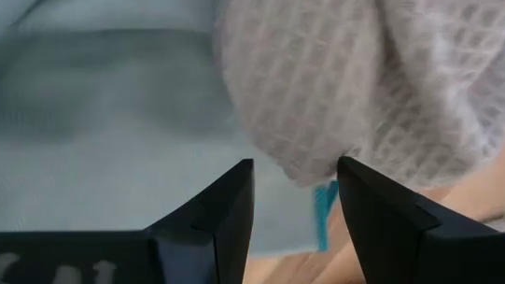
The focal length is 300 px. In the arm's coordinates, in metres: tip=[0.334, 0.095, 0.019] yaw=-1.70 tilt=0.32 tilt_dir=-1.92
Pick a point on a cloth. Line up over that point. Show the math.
Cloth: pixel (105, 134)
Where the gripper would land: (292, 168)
Gap right in the image ≈ -0.064 m
Gap up in the image ≈ 0.013 m
Image right, in the arm's axes = (cos(yaw), sin(yaw)) = (cos(-1.70), sin(-1.70)) = (-0.129, -0.992)
Image up, in the arm's axes = (-sin(yaw), cos(yaw)) = (0.992, -0.129)
Move = gap right × image right + gap up × image up = -0.064 × (-0.129, -0.992) + 0.013 × (0.992, -0.129) = (0.021, 0.062) m
Target = tip + move = (0.334, 0.095) + (0.021, 0.062) = (0.355, 0.157) m
Length of the move = √(0.021² + 0.062²) = 0.065 m
Lined up already (within 0.02 m)? 0.065 ≥ 0.02, so no
